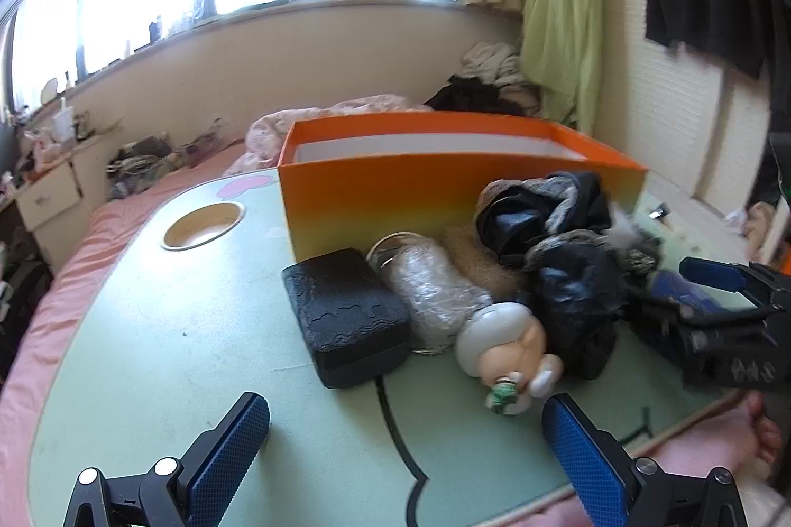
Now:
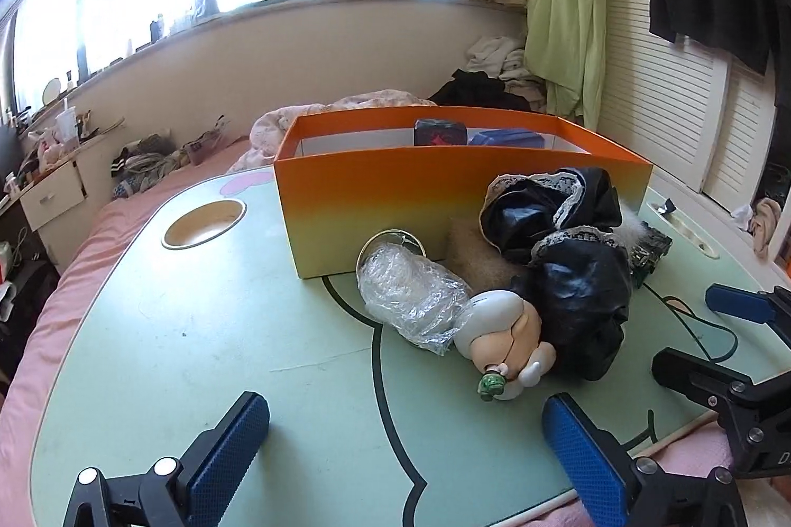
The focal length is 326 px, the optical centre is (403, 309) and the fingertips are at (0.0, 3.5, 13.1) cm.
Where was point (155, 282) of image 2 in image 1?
[154, 282]
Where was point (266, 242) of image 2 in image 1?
[265, 245]
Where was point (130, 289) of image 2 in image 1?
[129, 290]
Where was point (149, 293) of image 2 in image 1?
[148, 294]
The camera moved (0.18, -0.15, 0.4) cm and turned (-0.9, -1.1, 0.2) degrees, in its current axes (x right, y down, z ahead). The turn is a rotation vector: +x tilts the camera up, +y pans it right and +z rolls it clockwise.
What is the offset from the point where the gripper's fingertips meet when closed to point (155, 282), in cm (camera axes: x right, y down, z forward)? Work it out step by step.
Same point in image 1: (154, 282)
Lens distortion: too large to triangulate
Depth ≈ 17.4 cm
Right of the camera ≈ -17.0 cm
Down from the camera ≈ -1.9 cm
From the fingertips = (right, down, depth) - fingertips = (-17.0, -1.9, 17.4) - (0.0, 3.5, 13.1) = (-17.0, -5.4, 4.3) cm
Between the fingers? no
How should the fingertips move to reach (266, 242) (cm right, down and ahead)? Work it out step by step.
Same point in image 1: (265, 245)
Lens distortion: small
Corrected for the turn = (265, 245) rotated by (0.9, 1.1, -0.2) degrees = (272, 241)
Shift in x = 272 - 266 = 6 px, too small to triangulate
Depth ≈ 20.1 cm
Right of the camera ≈ -9.2 cm
Down from the camera ≈ -4.5 cm
From the fingertips = (right, down, depth) - fingertips = (-9.2, -4.5, 20.1) - (0.0, 3.5, 13.1) = (-9.2, -8.0, 7.0) cm
Between the fingers? no
